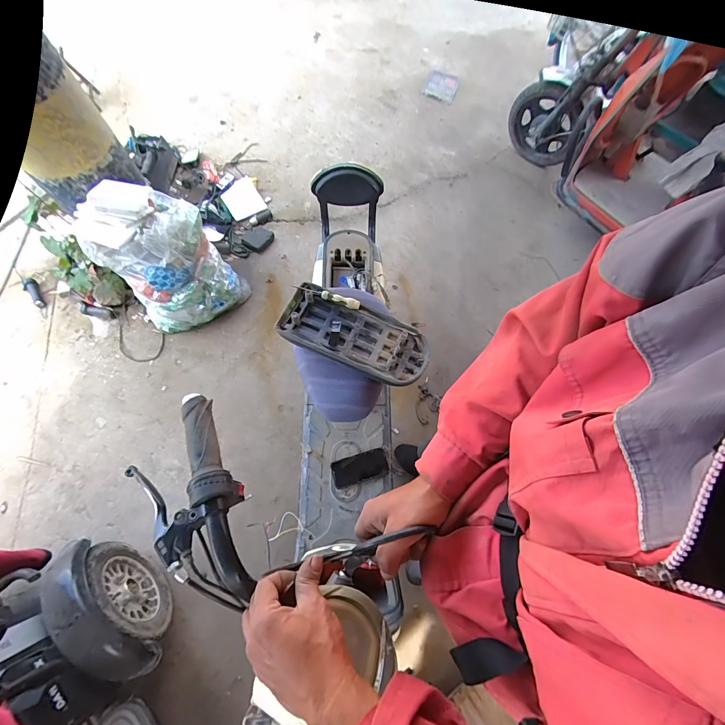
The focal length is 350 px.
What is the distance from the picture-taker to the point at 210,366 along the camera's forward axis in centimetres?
134.0

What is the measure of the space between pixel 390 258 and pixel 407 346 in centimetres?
81.9

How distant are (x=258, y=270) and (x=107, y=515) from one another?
100.3cm

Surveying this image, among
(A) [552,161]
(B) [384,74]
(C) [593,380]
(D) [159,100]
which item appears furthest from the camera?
(D) [159,100]

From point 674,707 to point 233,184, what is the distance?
167.8cm

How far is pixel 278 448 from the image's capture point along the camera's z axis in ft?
4.185

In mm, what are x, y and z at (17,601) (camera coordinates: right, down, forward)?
(-807, 559, 818)

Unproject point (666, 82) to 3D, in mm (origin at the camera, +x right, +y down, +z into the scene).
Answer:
(888, -818, 1022)

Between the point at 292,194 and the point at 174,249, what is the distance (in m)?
0.575

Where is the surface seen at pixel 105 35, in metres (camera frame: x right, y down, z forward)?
(-0.949, -1.208, 1.292)

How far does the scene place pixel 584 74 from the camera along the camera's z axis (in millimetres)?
1035

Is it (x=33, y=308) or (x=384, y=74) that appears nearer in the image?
(x=384, y=74)

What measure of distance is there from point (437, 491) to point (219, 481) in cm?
23.8

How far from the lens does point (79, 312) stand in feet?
4.328

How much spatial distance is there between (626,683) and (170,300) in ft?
4.403

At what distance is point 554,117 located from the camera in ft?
3.663

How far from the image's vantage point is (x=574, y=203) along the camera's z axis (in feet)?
4.243

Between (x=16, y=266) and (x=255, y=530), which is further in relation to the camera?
(x=16, y=266)

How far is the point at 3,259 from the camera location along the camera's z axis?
130.6 centimetres

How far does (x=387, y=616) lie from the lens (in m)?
0.655

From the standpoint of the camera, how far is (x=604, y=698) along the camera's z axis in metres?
0.186

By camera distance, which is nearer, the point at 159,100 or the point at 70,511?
the point at 70,511

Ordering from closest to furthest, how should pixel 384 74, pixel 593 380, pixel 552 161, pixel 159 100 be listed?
pixel 593 380 → pixel 384 74 → pixel 552 161 → pixel 159 100
